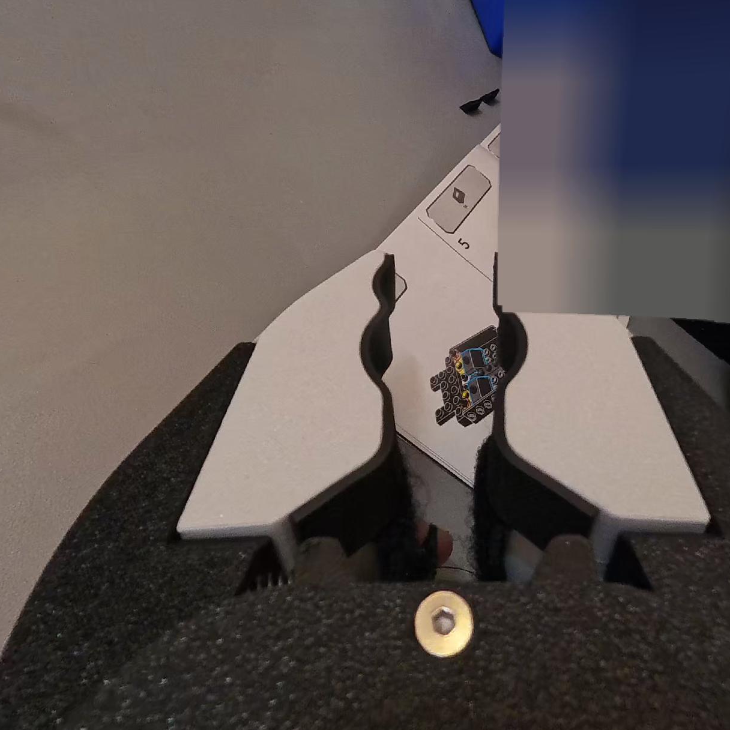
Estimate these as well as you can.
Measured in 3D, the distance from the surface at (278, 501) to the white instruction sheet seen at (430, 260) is 16.2 cm.
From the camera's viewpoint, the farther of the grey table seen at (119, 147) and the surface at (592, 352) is the grey table seen at (119, 147).
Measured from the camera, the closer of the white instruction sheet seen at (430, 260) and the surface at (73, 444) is the surface at (73, 444).
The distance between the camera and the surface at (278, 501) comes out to 7.3 cm.
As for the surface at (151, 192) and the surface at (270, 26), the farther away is the surface at (270, 26).
